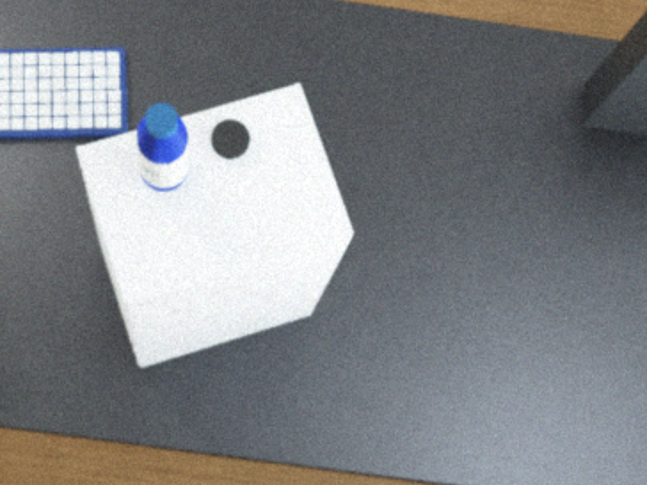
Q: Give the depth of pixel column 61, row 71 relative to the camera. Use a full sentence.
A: Looking through the camera, pixel column 61, row 71 is about 5.2ft away.
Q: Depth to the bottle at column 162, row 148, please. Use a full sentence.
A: The distance between the lens and the bottle at column 162, row 148 is 3.5ft.
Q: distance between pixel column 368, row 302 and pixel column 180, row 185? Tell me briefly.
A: Straight-line distance, pixel column 368, row 302 to pixel column 180, row 185: 1.5ft.
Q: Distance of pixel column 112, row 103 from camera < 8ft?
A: Yes
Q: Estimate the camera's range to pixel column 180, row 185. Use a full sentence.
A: From where the picture was taken, pixel column 180, row 185 is about 3.9ft away.
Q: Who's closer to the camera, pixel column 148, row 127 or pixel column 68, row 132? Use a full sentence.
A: Comparing pixel column 148, row 127 with pixel column 68, row 132, the nearer to the camera is pixel column 148, row 127.
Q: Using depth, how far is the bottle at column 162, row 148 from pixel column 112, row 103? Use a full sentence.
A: The 3D distance between the bottle at column 162, row 148 and pixel column 112, row 103 comes to 1.8ft.
